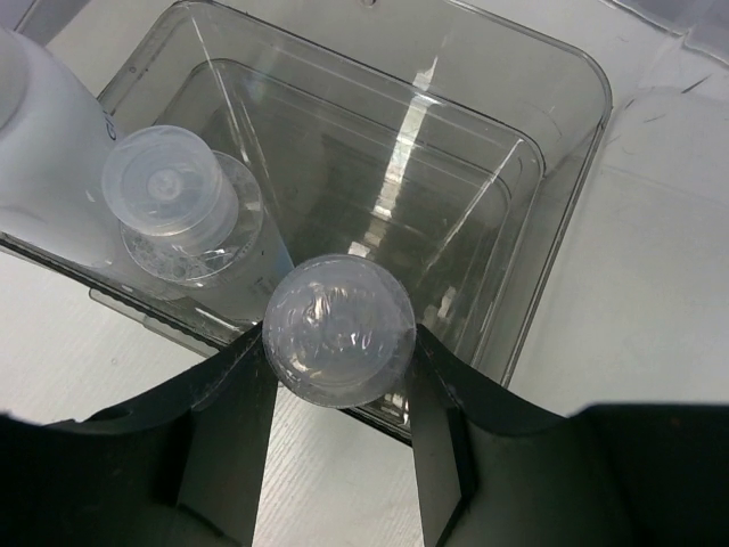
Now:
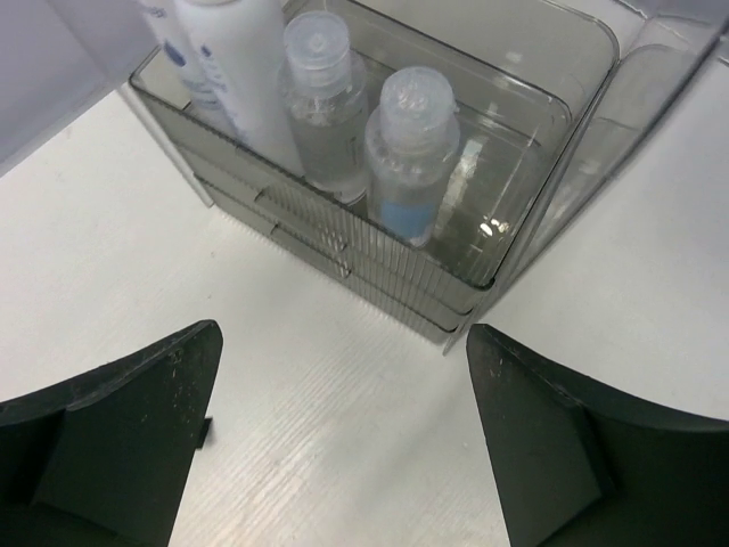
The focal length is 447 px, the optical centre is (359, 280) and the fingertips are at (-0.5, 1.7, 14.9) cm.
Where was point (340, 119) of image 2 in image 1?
[232, 276]
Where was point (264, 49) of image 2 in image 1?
[82, 181]
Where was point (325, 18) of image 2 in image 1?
[171, 136]
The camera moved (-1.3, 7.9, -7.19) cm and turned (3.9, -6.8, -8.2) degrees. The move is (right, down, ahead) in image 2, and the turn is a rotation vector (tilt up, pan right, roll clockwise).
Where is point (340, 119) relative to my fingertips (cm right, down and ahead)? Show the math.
Same point in image 1: (232, 276)
Lens distortion: small
With the camera's turn undone = (232, 276) rotated by (-3.9, 6.8, 8.2) degrees = (287, 292)
Shift in y = 292 − 119 = 173 px
Pixels from centre = 292 − 280 = 12 px
Depth = (focal length × move down − pixels from centre × move ahead) ÷ shift = (447 × 7.9 − 12 × (-7.19)) ÷ 173 = (3531.3 − (-86.28)) ÷ 173 = 3617.58 ÷ 173 = 20.9 cm
Right of the camera = (x − centre x) × depth ÷ focal length = (340 − 359) × 20.9 ÷ 447 = -0.9 cm
Down from the camera = (y − centre y) × depth ÷ focal length = (119 − 280) × 20.9 ÷ 447 = -7.5 cm
Offset = (right, down, depth) − fingertips = (-0.9, -7.5, 20.9) − (-0.5, 1.7, 14.9) = (-0.4, -9.2, 6.0) cm
Would closing now pinch that exact spot? no
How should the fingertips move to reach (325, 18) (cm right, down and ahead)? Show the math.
Same point in image 1: (171, 136)
Lens distortion: small
With the camera's turn undone = (171, 136) rotated by (-3.9, 6.8, 8.2) degrees = (252, 154)
Shift in y = 154 − 18 = 136 px
Pixels from centre = 154 − 280 = -126 px
Depth = (focal length × move down − pixels from centre × move ahead) ÷ shift = (447 × 7.9 − (-126) × (-7.19)) ÷ 136 = (3531.3 − 905.94) ÷ 136 = 2625.36 ÷ 136 = 19.3 cm
Right of the camera ≈ -1.5 cm
Down from the camera ≈ -11.5 cm
Offset = (right, down, depth) − fingertips = (-1.5, -11.5, 19.3) − (-0.5, 1.7, 14.9) = (-1.0, -13.2, 4.4) cm
Would closing now pinch that exact spot? no
